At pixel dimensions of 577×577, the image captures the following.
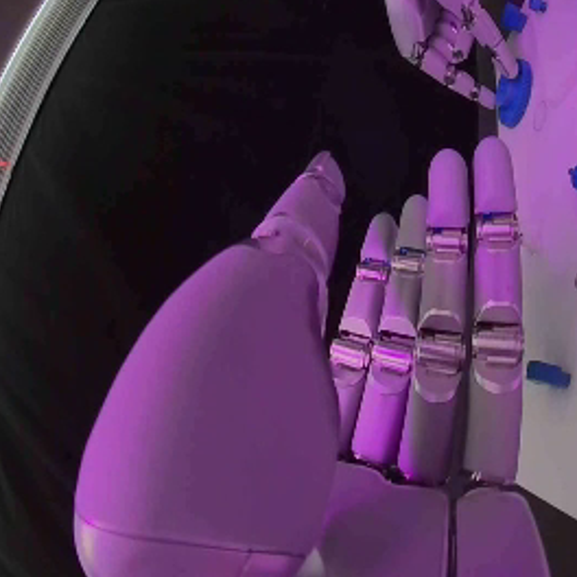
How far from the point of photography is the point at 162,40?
35.69 inches

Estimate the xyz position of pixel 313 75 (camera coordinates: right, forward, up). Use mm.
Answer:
(71, 766, 488)

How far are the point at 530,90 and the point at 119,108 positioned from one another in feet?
3.787

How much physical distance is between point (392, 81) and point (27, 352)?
1.384 metres

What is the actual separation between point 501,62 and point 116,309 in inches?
36.38

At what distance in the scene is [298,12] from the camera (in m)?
0.801

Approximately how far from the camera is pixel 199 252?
0.756 metres

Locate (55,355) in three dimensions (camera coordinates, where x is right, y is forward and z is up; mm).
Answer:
(-756, 785, -175)

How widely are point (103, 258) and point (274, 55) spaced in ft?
2.354

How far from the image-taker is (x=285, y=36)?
2.619 ft

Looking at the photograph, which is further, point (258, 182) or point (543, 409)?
point (258, 182)

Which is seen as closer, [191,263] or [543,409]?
[543,409]

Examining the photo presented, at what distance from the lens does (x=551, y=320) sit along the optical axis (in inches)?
6.23

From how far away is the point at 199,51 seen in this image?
856mm

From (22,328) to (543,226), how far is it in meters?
1.351

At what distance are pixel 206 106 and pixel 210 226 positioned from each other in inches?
12.54

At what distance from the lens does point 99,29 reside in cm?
103.2

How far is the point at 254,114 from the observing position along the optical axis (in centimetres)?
78.3

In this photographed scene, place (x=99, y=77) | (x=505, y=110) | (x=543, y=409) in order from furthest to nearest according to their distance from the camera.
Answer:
(x=99, y=77) → (x=505, y=110) → (x=543, y=409)

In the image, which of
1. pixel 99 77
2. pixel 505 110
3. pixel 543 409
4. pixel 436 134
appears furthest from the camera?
pixel 99 77

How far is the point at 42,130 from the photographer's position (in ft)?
3.291

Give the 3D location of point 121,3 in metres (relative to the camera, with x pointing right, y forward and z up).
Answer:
(-0.794, 1.027, 1.078)

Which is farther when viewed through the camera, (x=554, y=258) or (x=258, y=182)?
(x=258, y=182)
